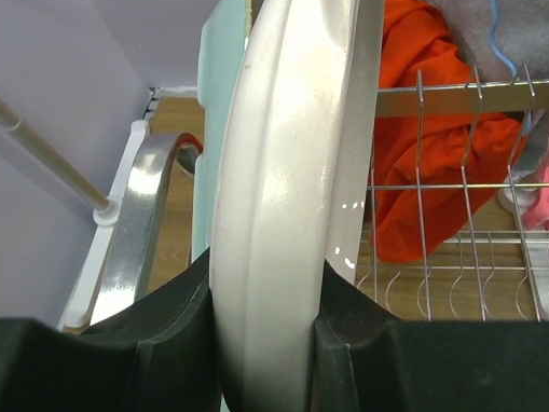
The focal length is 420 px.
the spot at (531, 270) range from camera (m) = 0.540
the spot at (317, 231) z distance from camera (m) = 0.077
the spot at (467, 271) depth value (m) = 0.561
lens-to-spot at (182, 203) distance (m) = 0.713
depth to the spot at (283, 55) (m) = 0.080
depth of the spot at (438, 198) (m) = 0.390
depth to the spot at (334, 67) (m) = 0.077
